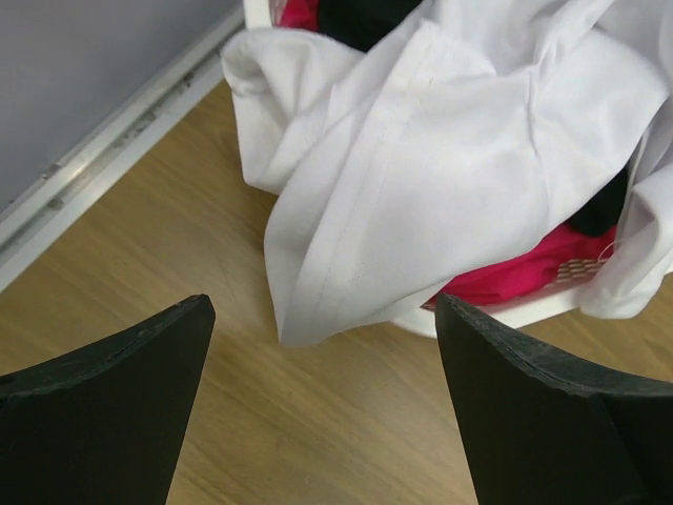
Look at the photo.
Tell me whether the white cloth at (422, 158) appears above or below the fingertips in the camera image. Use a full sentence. In the camera image, the white cloth at (422, 158) is above the fingertips.
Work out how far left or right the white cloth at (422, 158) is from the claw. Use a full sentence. The lateral move that lines the hand up with the white cloth at (422, 158) is 3 cm to the right.
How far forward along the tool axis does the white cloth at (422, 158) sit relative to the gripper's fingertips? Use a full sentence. The gripper's remaining advance to be level with the white cloth at (422, 158) is 4 cm.
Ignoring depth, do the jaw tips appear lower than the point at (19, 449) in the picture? No.
